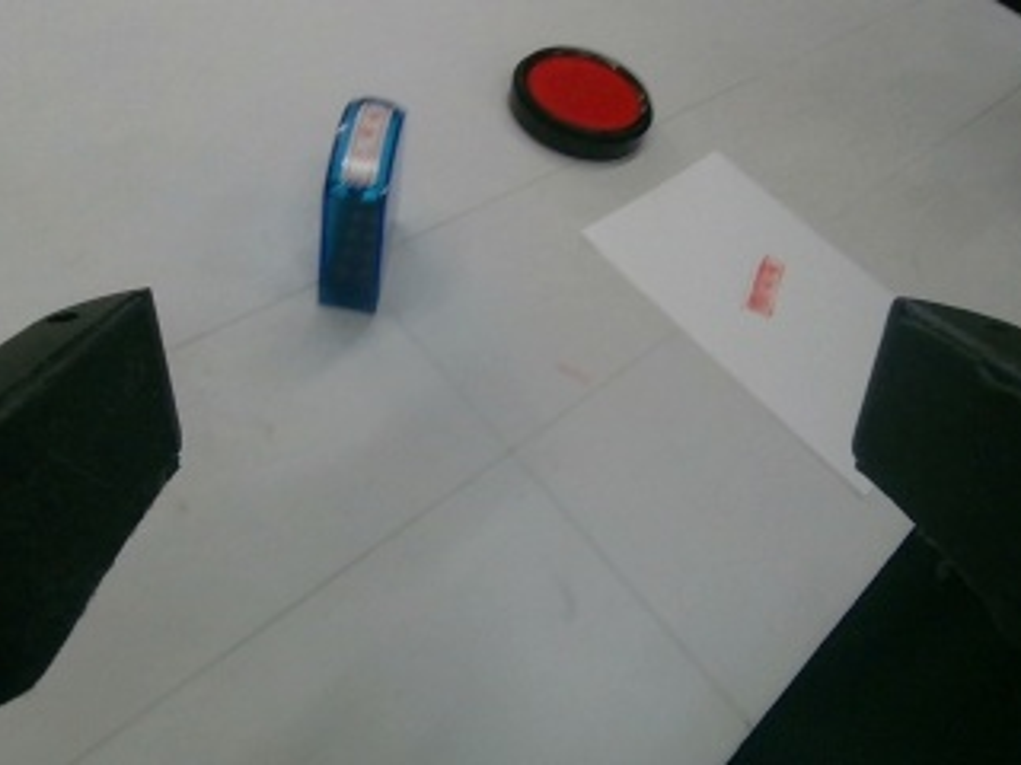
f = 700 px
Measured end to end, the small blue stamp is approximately 0.070 meters.
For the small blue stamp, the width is 0.020 meters.
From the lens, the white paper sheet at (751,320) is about 0.284 meters away.
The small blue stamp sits 0.213 meters from the camera.
